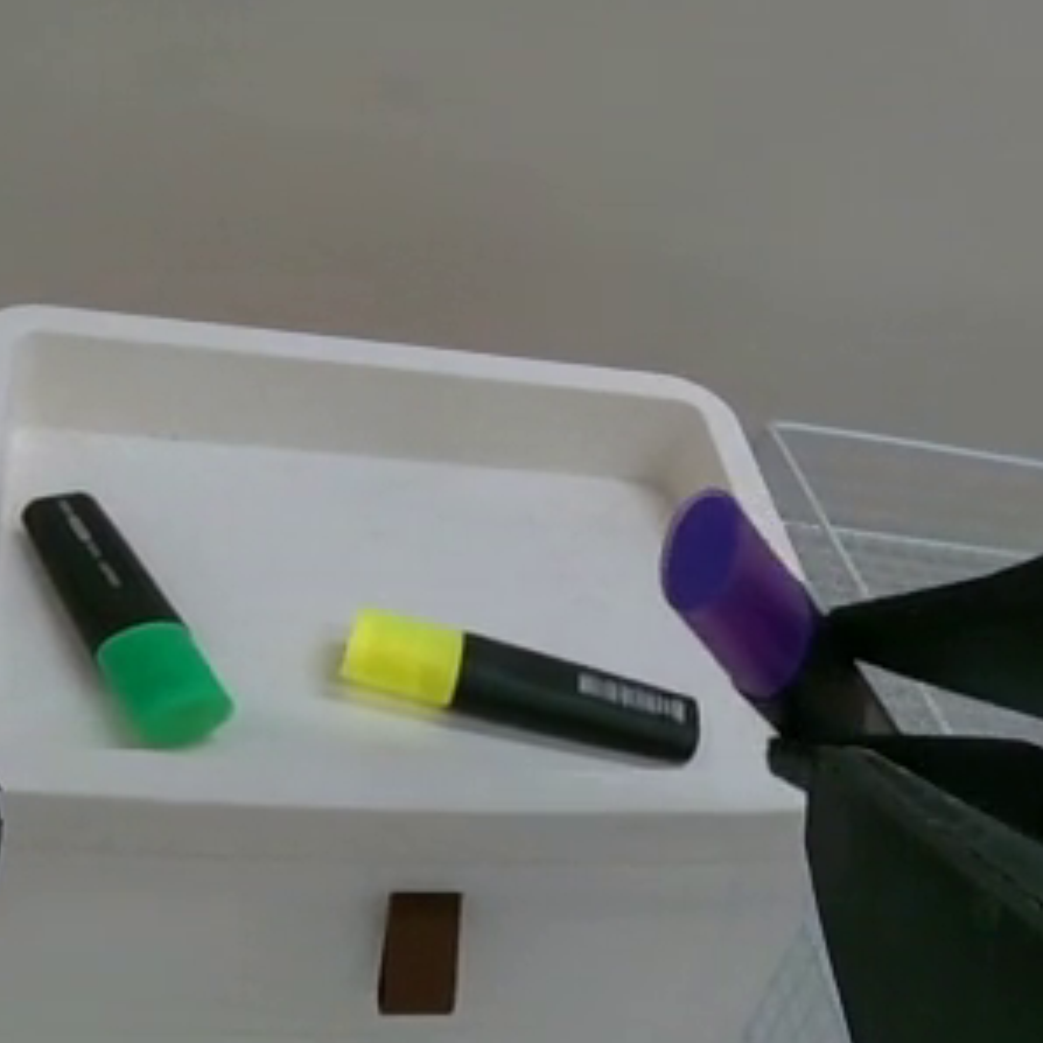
[request] If you reflected this image in a mirror held along its side edge, would the reflection show the green highlighter near (166, 687) to the right or left of the purple highlighter near (726, 582)?
[reply] right
[request] To move the view from the small brown handle near (421, 915) over to the green highlighter near (166, 687), should the frame pan right or left?
[reply] left
[request] If fog creeps into the image from the top edge, which of the green highlighter near (166, 687) or the small brown handle near (421, 915) is swallowed first?
[reply] the green highlighter
[request] If the picture were flipped upside down, would the purple highlighter near (726, 582) be above the small brown handle near (421, 915)?
[reply] no
[request] Is the purple highlighter near (726, 582) more or less of a hazard to an arm working on the right side of the view than to one on the left?
[reply] more
[request] Moving the small brown handle near (421, 915) and the purple highlighter near (726, 582) only sideways so that one eclipses the other as seen from the camera, which gets eclipsed, the purple highlighter near (726, 582) or the small brown handle near (421, 915)?
[reply] the small brown handle
